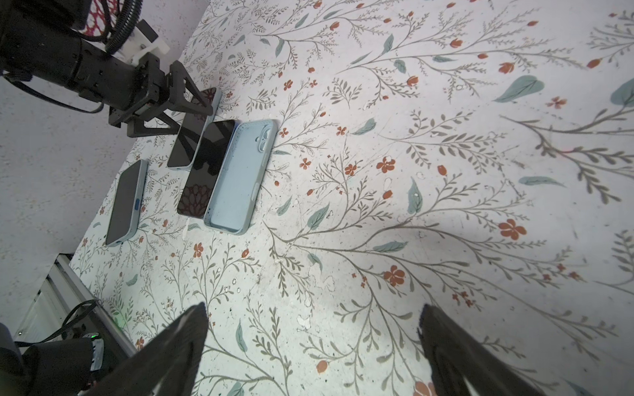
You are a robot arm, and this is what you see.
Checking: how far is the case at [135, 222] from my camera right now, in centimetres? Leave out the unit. 37.5
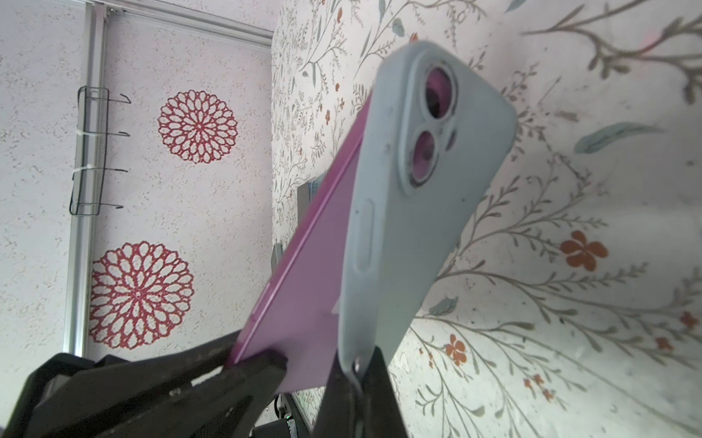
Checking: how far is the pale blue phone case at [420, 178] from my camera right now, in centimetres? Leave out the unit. 8.6
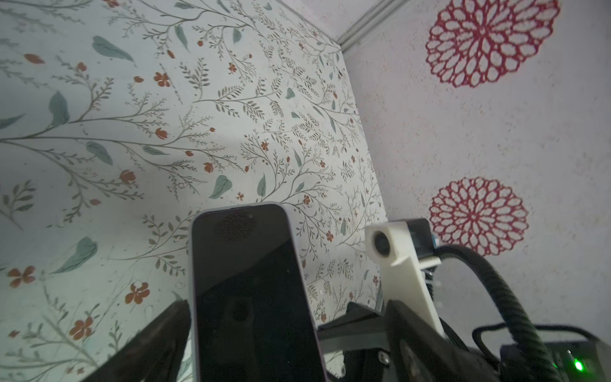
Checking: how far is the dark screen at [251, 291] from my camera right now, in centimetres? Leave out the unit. 14.5
